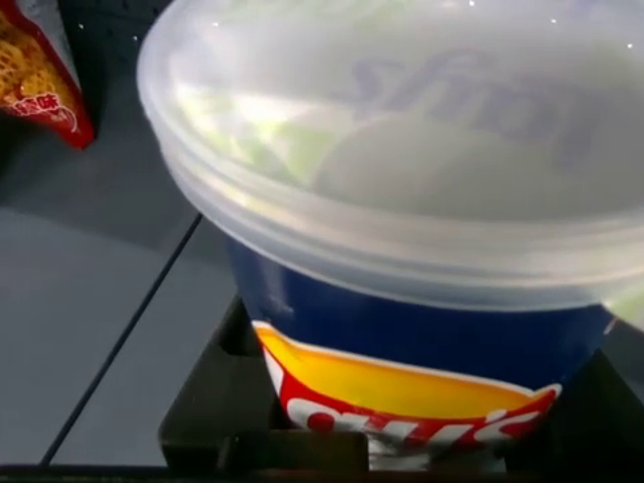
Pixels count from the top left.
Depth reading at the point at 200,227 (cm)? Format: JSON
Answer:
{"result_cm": 29.2}
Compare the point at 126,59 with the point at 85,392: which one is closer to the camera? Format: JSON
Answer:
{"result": "point at 85,392"}
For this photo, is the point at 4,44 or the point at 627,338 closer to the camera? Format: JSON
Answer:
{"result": "point at 627,338"}
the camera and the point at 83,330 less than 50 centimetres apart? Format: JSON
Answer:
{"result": true}
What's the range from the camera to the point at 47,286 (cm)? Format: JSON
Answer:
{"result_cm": 26.8}
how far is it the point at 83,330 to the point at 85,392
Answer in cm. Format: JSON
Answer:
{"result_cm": 3.6}
